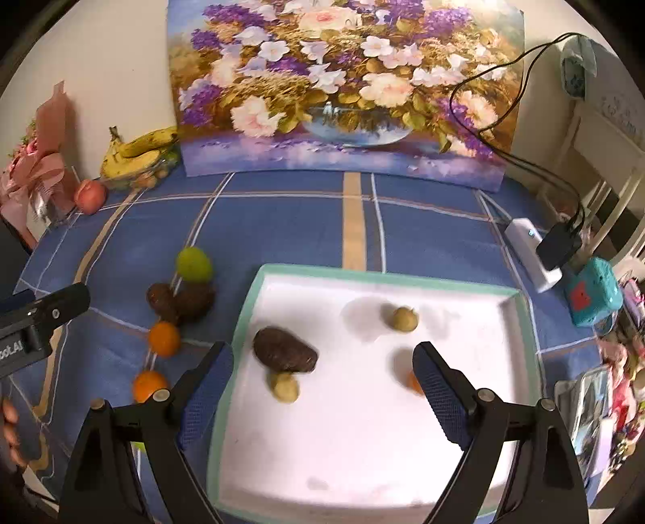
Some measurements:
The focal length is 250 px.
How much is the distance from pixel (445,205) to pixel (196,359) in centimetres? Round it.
38 cm
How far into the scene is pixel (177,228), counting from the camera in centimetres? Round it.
30 cm
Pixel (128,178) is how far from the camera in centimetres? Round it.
35 cm
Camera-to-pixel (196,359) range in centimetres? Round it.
21 cm
